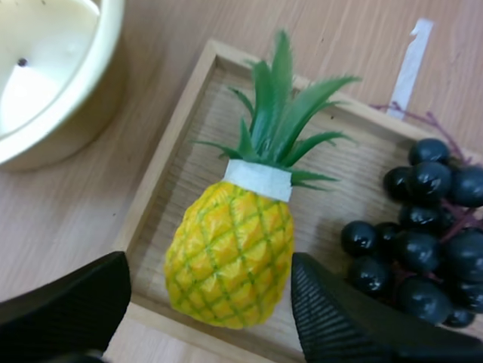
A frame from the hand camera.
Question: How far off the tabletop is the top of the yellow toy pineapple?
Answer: 6.8 cm

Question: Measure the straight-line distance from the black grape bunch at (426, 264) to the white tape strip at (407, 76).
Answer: 13.7 cm

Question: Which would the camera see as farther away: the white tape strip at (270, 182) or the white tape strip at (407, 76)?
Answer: The white tape strip at (407, 76)

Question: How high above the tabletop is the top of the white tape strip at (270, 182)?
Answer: 6.6 cm

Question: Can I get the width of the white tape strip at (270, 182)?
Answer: 1.2 cm

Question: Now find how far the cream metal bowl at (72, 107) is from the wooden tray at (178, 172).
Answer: 7.2 cm

